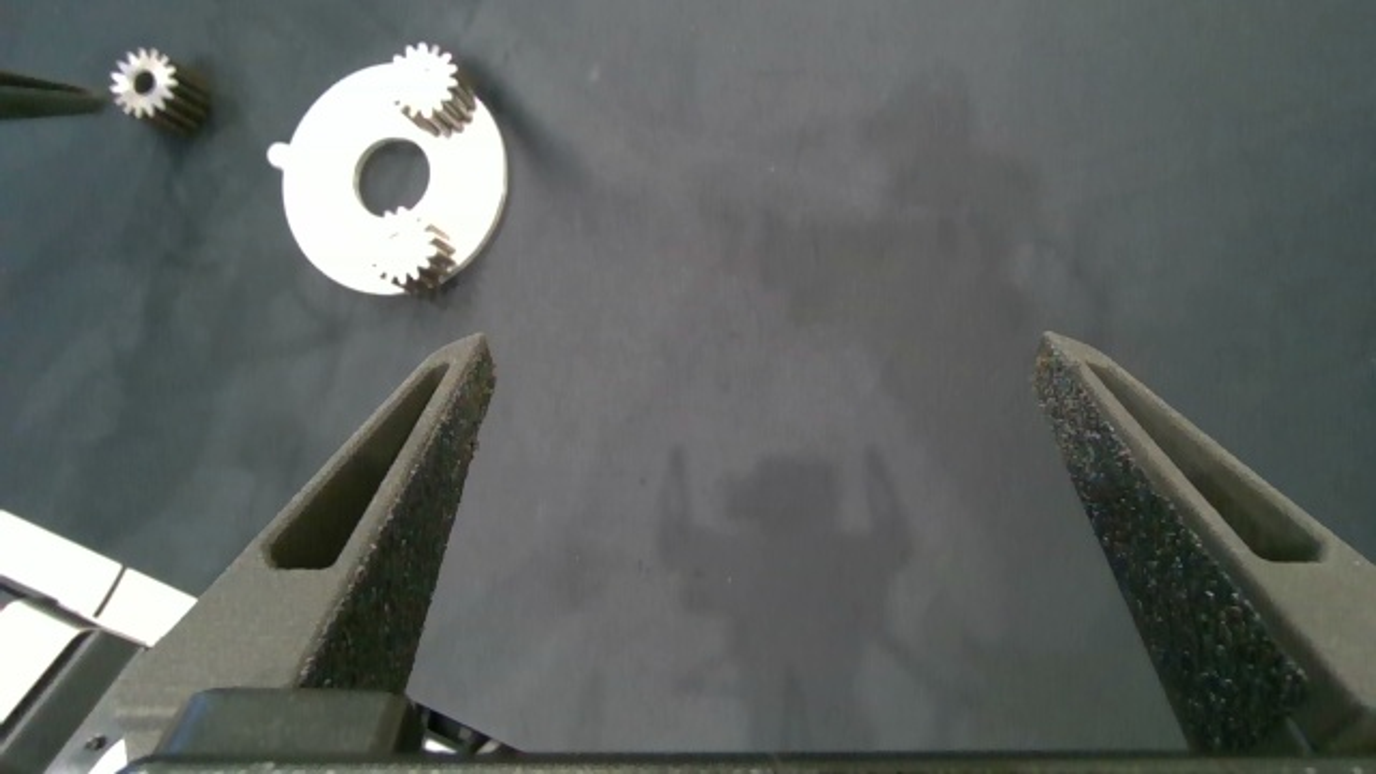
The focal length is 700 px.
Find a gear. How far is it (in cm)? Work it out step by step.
Location: (437, 104)
Opposite edges: (400, 109), (459, 74)
Apparent size = sqrt((459 - 400)^2 + (109 - 74)^2) = 69 px
Physical size: about 3.8 cm
Depth = focal length * physical size / apparent size = 700 * 3.8 / 69 = 38.6 cm
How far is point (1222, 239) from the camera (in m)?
0.36
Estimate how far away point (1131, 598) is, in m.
0.10
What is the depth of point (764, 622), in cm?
37.5
